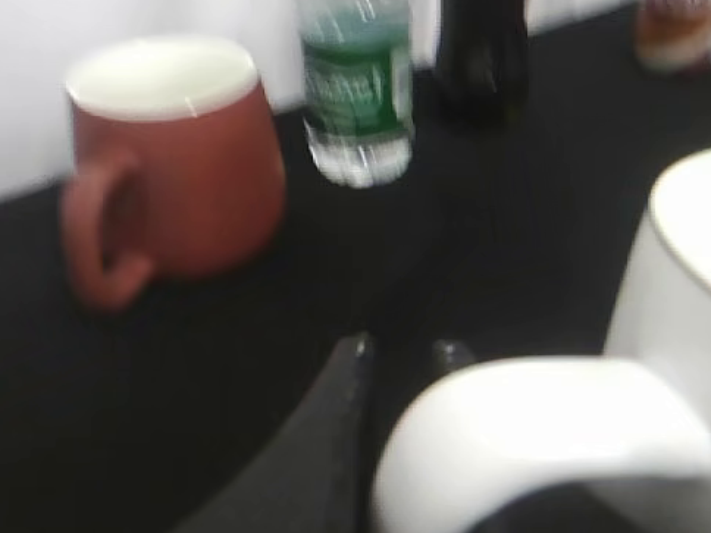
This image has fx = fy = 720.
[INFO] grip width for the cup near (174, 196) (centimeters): 9
